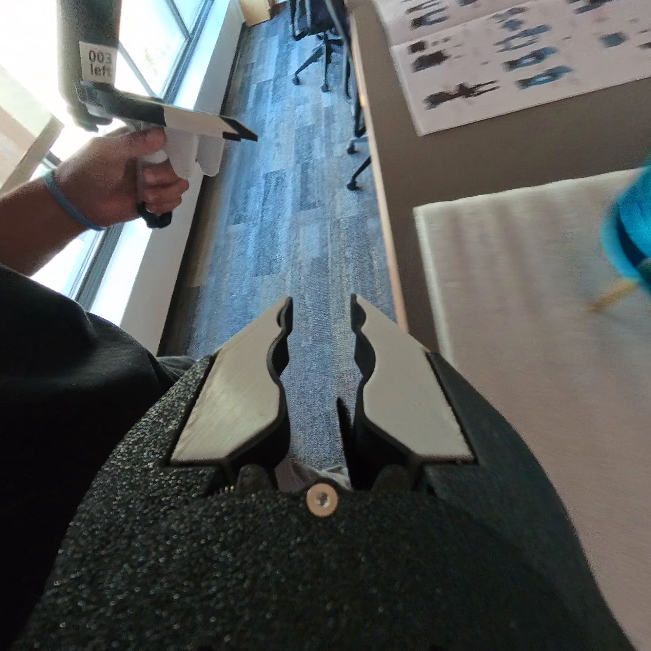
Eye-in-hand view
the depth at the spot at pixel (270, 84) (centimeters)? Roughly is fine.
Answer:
275 centimeters.
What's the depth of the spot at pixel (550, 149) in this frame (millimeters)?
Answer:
250 millimeters.
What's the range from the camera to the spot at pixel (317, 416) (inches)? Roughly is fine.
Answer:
50 inches.
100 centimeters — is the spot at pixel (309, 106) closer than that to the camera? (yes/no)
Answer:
No.
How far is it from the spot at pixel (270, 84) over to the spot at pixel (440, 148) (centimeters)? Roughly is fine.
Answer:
340 centimeters.
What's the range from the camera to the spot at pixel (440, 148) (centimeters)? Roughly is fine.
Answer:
28 centimeters.
